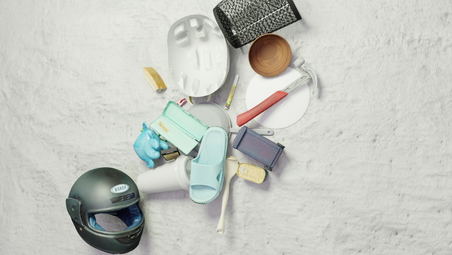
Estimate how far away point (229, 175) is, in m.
1.10
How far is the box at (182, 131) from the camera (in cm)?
118.7
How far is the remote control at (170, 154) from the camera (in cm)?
116.9
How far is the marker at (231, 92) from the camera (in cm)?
120.8
